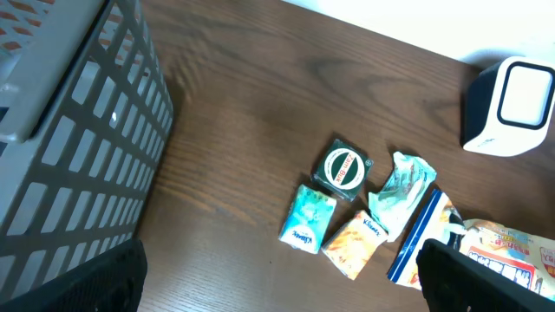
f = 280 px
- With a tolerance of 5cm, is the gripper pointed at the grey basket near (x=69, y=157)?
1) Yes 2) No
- 2
